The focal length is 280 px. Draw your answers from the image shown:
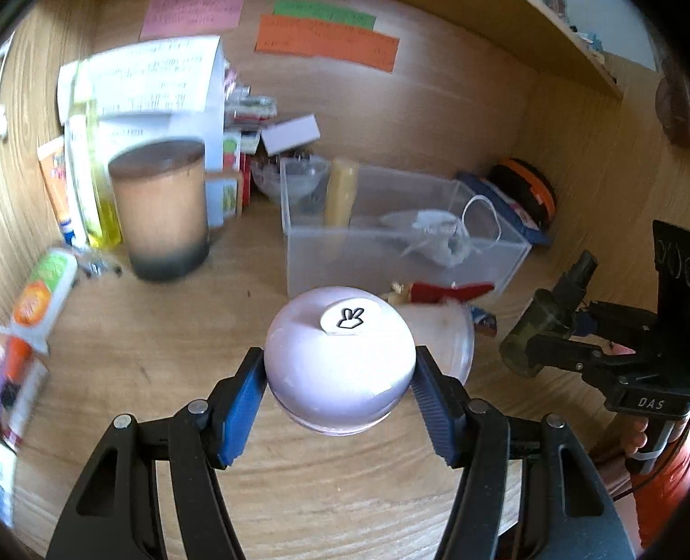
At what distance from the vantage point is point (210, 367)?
0.577 ft

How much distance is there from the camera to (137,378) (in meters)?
0.149

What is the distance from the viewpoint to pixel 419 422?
174 millimetres

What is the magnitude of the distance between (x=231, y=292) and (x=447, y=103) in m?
0.463

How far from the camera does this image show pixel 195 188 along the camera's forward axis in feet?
0.632

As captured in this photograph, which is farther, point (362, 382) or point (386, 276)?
point (386, 276)

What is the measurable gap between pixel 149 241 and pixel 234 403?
0.179 m

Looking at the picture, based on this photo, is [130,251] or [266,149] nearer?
[130,251]

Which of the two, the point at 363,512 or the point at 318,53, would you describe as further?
the point at 318,53

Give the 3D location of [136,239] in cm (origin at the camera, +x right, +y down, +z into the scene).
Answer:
(-17.1, -3.4, 18.1)

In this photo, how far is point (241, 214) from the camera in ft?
1.095

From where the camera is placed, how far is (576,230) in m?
0.366

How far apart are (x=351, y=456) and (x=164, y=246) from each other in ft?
0.699

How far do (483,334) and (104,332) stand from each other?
13.94 inches

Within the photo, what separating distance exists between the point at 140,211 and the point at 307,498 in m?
0.229

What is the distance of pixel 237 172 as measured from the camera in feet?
0.718

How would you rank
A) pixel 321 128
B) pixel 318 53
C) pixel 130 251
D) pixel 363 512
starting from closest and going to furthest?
1. pixel 363 512
2. pixel 130 251
3. pixel 318 53
4. pixel 321 128

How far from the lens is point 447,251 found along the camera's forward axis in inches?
9.40

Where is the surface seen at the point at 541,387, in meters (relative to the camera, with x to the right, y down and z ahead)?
(0.196, 0.106, 0.210)

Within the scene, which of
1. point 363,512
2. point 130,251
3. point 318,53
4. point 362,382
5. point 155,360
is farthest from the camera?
point 318,53

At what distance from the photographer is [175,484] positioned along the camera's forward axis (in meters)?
0.042

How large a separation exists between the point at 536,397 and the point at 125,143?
0.487 m

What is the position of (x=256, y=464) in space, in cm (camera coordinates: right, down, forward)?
(-5.2, 11.0, 13.2)
